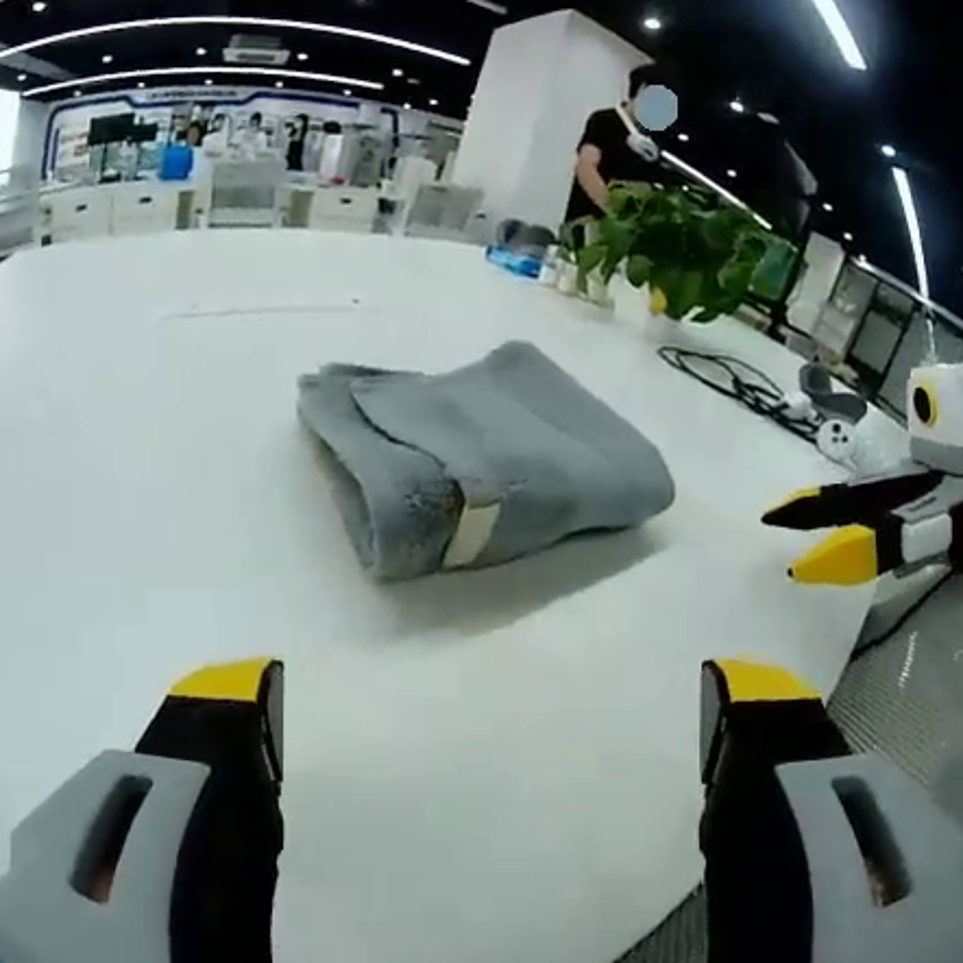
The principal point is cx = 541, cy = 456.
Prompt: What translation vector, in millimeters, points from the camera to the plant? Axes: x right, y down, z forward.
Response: (308, -336, 666)

